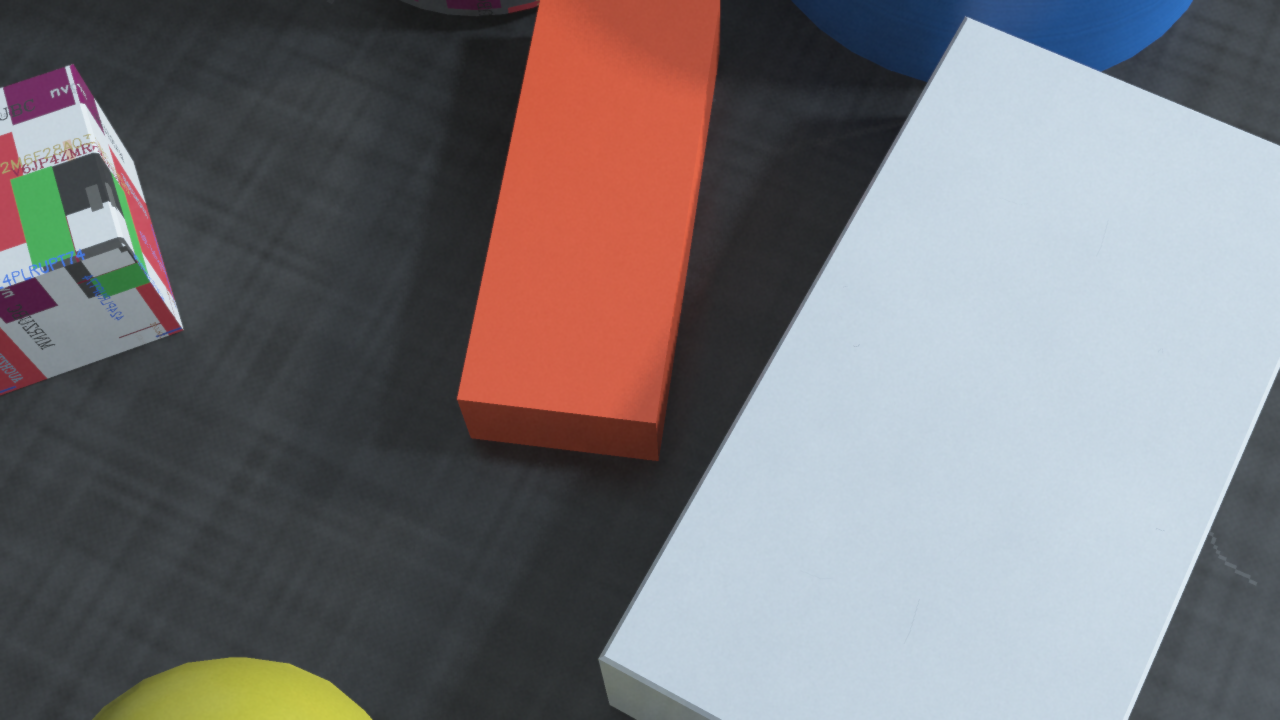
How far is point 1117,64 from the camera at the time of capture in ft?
1.197

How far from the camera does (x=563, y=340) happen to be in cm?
31.8

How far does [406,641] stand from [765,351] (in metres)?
0.095

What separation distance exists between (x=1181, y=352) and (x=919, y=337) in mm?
48

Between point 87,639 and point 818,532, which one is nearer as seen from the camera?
point 818,532

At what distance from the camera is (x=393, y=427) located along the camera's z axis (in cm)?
33.4

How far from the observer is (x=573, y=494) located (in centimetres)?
32.6

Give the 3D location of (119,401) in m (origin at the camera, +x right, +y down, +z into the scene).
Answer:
(-0.111, 0.009, 0.339)

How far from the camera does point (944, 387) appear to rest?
29.2cm

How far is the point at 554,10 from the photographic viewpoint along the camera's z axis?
352 millimetres

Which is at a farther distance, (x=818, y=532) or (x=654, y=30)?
(x=654, y=30)

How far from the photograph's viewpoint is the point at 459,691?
1.017 feet

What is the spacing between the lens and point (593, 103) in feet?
1.119

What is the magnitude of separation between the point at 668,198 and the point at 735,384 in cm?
4.1

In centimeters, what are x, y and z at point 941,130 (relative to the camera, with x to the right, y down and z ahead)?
(6.0, -4.5, 31.5)

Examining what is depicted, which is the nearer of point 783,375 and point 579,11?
point 783,375

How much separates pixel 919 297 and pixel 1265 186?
0.072m
